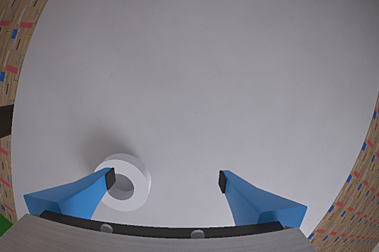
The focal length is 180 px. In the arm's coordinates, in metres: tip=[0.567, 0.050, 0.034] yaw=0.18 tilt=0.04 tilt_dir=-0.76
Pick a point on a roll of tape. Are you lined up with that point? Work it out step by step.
Roll of tape: pixel (137, 177)
Spot straight below the gripper: (168, 153)
Error right in the picture: about -0.030 m
Error up in the picture: about -0.018 m
Picture right, in the arm's axes = (cos(yaw), sin(yaw)) = (cos(0.18), sin(0.18)) = (0.984, 0.179)
Picture up, in the arm's axes = (-sin(yaw), cos(yaw)) = (-0.179, 0.984)
Move = error right * picture right + error up * picture up = -0.030 * (0.984, 0.179) + (-0.018) * (-0.179, 0.984) = (-0.026, -0.023) m
New position = tip + move = (0.567, 0.050) + (-0.026, -0.023) = (0.541, 0.027) m
Length of the move = sqrt((-0.026)^2 + (-0.023)^2) = 0.035 m
Lined up (within 0.02 m)? 0.035 >= 0.02, so no
